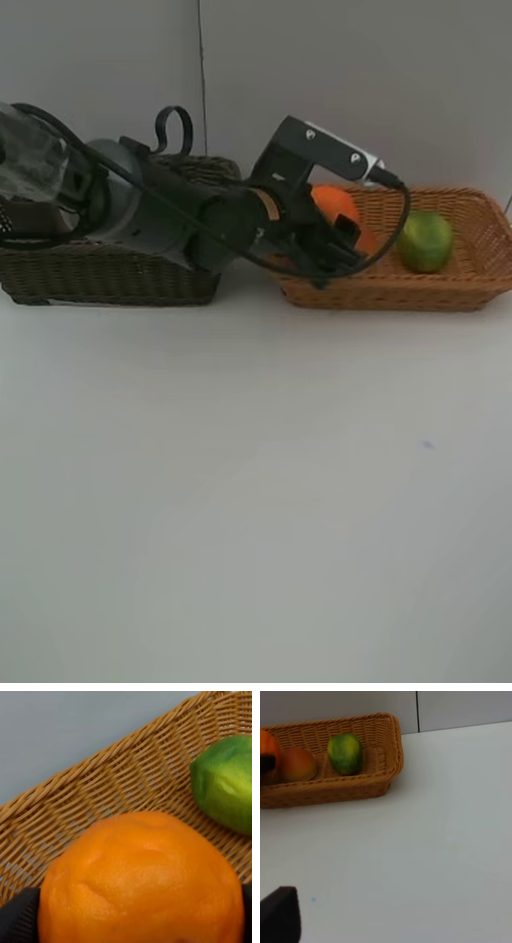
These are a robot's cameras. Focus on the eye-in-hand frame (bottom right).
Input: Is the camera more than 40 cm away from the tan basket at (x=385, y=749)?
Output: yes
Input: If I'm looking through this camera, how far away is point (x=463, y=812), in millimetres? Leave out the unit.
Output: 503
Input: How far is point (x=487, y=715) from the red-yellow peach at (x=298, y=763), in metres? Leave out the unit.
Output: 0.39
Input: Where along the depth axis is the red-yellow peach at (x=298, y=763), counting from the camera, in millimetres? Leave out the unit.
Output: 554
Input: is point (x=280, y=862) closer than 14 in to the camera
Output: no
